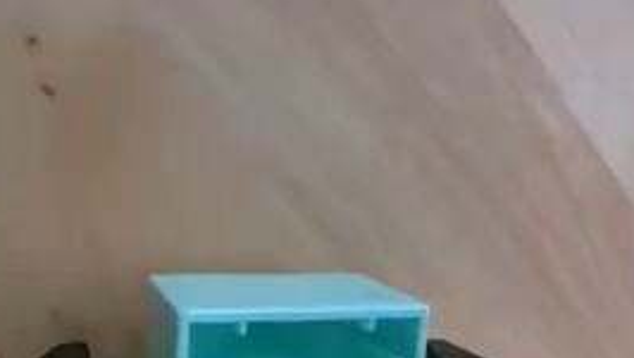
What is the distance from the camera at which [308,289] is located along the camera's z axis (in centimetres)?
10.5

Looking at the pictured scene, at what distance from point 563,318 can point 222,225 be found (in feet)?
0.200

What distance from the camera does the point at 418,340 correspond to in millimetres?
100

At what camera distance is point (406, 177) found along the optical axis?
119mm

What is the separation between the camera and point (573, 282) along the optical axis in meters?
0.133

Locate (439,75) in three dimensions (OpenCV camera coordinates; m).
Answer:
(0.017, -0.015, 0.120)

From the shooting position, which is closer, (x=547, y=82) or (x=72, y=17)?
(x=72, y=17)

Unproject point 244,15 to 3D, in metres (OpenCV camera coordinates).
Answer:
(-0.010, -0.022, 0.107)

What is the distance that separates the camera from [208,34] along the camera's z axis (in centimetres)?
10.6

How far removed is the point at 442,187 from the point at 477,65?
0.019 meters

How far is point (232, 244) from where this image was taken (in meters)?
0.110

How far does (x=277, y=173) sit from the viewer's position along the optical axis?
111mm

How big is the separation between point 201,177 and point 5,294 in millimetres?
31

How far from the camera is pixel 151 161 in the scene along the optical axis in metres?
0.104

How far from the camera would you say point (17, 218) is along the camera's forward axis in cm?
9.8

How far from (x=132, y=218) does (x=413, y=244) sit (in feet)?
0.142

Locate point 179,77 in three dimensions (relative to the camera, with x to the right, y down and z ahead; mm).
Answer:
(-19, -14, 105)

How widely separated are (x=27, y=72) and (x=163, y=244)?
2.9cm

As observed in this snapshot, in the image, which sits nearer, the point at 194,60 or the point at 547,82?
the point at 194,60
